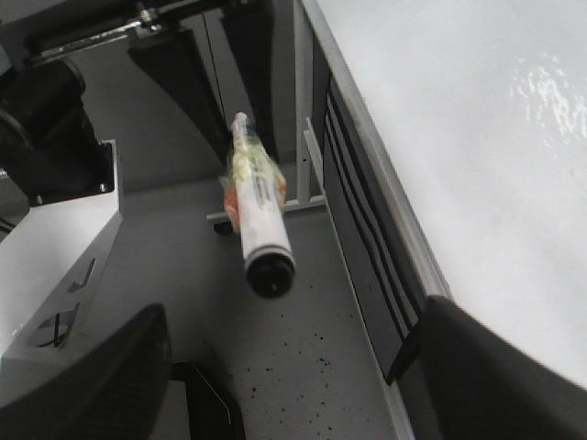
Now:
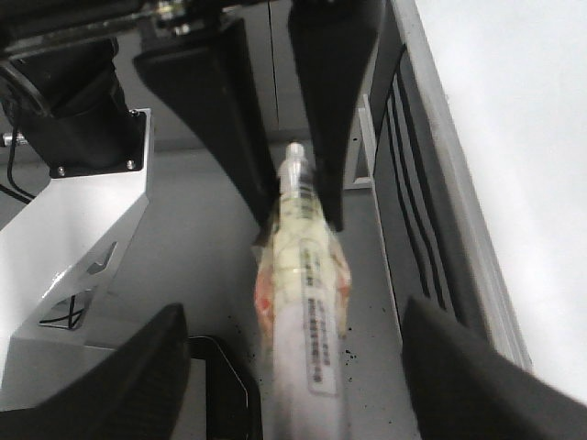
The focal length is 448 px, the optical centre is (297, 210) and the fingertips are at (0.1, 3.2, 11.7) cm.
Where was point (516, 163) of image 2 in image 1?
[420, 141]
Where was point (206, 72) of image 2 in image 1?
[174, 54]
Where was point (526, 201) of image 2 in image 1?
[429, 166]
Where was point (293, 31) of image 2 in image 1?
[225, 22]
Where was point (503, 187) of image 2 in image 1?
[412, 160]
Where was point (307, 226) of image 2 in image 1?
[252, 148]
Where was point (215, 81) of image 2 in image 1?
[180, 58]
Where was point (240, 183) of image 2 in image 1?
[205, 131]
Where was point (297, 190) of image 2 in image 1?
[244, 132]
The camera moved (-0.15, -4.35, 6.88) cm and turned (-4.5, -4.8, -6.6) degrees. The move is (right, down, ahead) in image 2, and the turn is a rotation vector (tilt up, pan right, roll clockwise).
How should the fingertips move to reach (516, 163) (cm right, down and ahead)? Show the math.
In image 1: (420, 141)
Lens distortion: small
Corrected for the turn = (420, 141) rotated by (4.5, 4.8, 6.6) degrees = (473, 120)
Disparity in x = 473 − 516 = -43 px
Pixels from centre = 473 − 297 = 176 px
Depth = (focal length × move right − pixels from centre × move ahead) ÷ disparity = (448 × (-0.15) − 176 × 6.88) ÷ (-43) = (-67.2 − 1210.88) ÷ (-43) = -1278.08 ÷ (-43) = 29.7 cm
Right of the camera = (x − centre x) × depth ÷ focal length = (516 − 297) × 29.7 ÷ 448 = 14.5 cm
Down from the camera = (y − centre y) × depth ÷ focal length = (163 − 210) × 29.7 ÷ 448 = -3.1 cm
Offset = (right, down, depth) − fingertips = (14.5, -3.1, 29.7) − (0.1, 3.2, 11.7) = (14.4, -6.3, 18.0) cm
Between the fingers? no
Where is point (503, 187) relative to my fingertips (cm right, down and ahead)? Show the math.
In image 1: (412, 160)
Lens distortion: small
Corrected for the turn = (412, 160) rotated by (4.5, 4.8, 6.6) degrees = (462, 139)
Disparity in y = 139 − 187 = -48 px
Pixels from centre = 139 − 210 = -71 px
Depth = (focal length × move down − pixels from centre × move ahead) ÷ disparity = (448 × (-4.35) − (-71) × 6.88) ÷ (-48) = (-1948.8 − (-488.48)) ÷ (-48) = -1460.32 ÷ (-48) = 30.4 cm
Right of the camera ≈ 13.8 cm
Down from the camera ≈ -1.6 cm
Offset = (right, down, depth) − fingertips = (13.8, -1.6, 30.4) − (0.1, 3.2, 11.7) = (13.7, -4.8, 18.7) cm
Between the fingers? no
